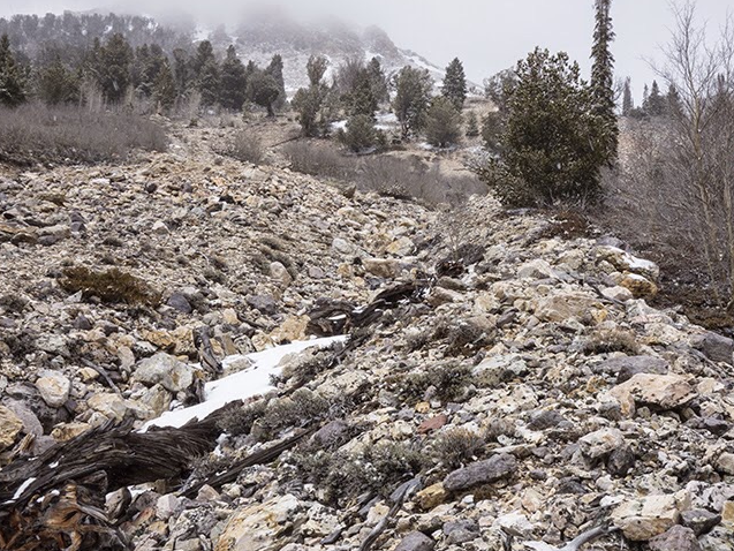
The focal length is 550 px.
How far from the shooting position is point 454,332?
6.02 metres

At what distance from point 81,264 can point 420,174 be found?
54.2 ft

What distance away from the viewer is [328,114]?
38233 millimetres

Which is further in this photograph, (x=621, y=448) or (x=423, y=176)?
(x=423, y=176)

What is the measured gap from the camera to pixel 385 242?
15.0m

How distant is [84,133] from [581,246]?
16.3 m

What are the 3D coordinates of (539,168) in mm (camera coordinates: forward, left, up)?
(13648, -4337, 2635)

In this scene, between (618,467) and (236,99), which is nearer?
(618,467)

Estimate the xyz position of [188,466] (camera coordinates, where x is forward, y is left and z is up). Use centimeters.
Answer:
(481, 151, -164)

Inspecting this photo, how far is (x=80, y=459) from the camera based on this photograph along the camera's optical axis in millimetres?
4381

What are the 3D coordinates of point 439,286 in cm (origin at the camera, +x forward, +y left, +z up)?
(831, -112, -17)

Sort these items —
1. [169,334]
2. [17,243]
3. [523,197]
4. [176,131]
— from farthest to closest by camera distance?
[176,131] > [523,197] > [17,243] > [169,334]

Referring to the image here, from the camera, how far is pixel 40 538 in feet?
11.2

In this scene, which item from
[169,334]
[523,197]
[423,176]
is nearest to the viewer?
[169,334]

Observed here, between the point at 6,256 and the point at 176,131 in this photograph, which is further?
the point at 176,131

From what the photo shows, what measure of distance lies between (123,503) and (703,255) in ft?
30.0

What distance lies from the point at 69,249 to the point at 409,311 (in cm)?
611

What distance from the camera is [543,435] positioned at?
3571mm

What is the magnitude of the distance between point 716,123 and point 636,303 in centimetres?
385

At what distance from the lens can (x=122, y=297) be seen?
8629mm

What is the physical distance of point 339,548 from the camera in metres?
2.86

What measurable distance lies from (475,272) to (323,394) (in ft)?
14.4

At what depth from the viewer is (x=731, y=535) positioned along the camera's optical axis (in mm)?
2359
